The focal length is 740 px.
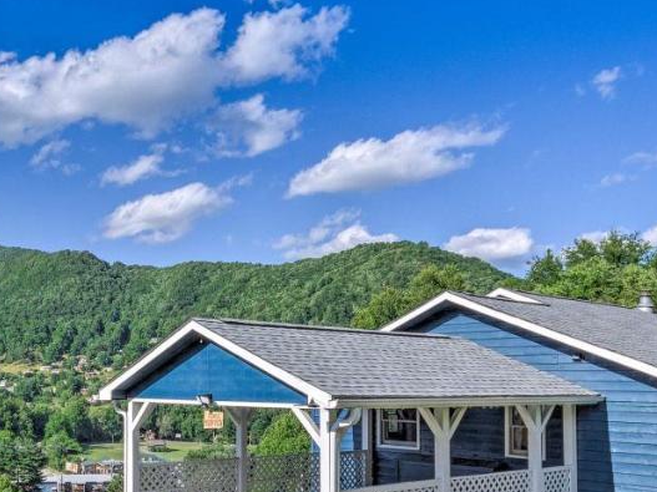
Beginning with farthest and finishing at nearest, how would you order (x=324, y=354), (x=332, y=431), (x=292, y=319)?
(x=292, y=319), (x=324, y=354), (x=332, y=431)

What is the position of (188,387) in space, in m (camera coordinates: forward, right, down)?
(9.29, -1.81, 1.86)

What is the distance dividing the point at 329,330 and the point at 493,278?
5163 cm

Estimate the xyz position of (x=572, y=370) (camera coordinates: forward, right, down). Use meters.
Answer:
(11.69, 3.33, 1.86)

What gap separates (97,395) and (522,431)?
21.2 feet

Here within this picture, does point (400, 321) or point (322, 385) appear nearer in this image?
point (322, 385)

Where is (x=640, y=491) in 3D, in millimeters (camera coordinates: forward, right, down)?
(10852, 3943, 3315)

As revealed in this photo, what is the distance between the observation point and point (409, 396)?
8.65m

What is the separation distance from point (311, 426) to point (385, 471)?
206 inches

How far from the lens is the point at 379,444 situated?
13045 mm

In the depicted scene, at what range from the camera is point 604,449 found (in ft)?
36.8

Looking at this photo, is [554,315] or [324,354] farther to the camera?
[554,315]

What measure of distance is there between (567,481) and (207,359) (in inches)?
211

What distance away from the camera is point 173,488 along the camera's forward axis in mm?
10637

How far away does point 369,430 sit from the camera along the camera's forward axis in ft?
42.7

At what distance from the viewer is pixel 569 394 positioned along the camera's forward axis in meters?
10.9

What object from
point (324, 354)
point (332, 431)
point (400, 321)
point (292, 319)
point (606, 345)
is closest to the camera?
point (332, 431)

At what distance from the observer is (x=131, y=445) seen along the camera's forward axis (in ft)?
31.0

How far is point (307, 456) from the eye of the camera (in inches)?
496

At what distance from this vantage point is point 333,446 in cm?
781

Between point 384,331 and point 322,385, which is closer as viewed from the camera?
point 322,385

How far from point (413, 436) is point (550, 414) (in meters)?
2.48

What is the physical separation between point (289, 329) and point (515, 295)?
5.72m
